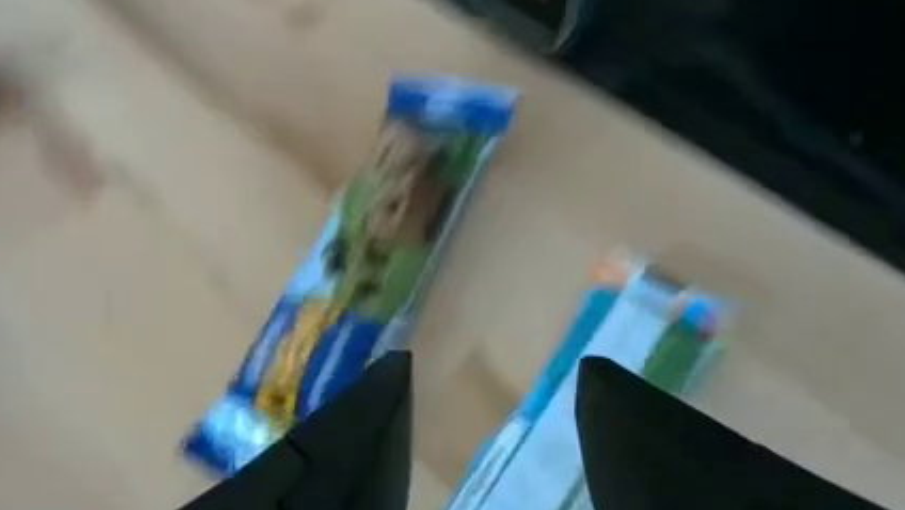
### From the camera's spot, on which side of the blue-and-yellow bar at pixel (x=366, y=265) should I tell someone to look for the white-and-green bar at pixel (x=528, y=489), left or right?
right

### Suppose the blue-and-yellow bar at pixel (x=366, y=265) got nudged directly away from the white-and-green bar at pixel (x=528, y=489). Would it move to the left or right in the image?
left

